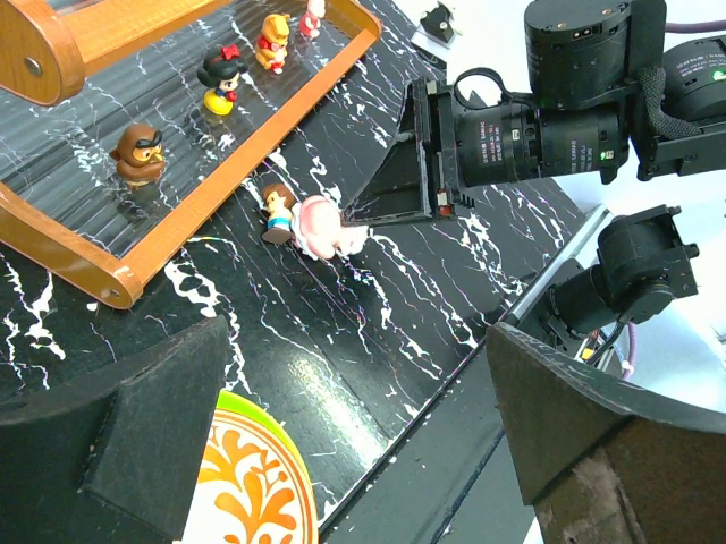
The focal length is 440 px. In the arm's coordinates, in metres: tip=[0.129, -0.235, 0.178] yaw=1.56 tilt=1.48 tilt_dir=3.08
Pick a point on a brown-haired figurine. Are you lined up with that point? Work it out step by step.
Brown-haired figurine: pixel (278, 197)
Where the gripper would land if lowered straight down: (259, 418)
Error right in the picture ≈ 0.000 m
Error up in the picture ≈ 0.189 m
Picture right, in the arm's axes = (cos(yaw), sin(yaw)) = (cos(1.56), sin(1.56)) = (0.011, 1.000)
Picture up, in the arm's axes = (-sin(yaw), cos(yaw)) = (-1.000, 0.011)
Move = error right · picture right + error up · picture up = 0.000 · (0.011, 1.000) + 0.189 · (-1.000, 0.011) = (-0.189, 0.002) m
Target = tip + move = (0.129, -0.235) + (-0.189, 0.002) = (-0.060, -0.233) m
Distance to move = √((-0.189)² + 0.002²) = 0.189 m
Lined up (within 0.02 m)? 0.189 ≥ 0.02, so no
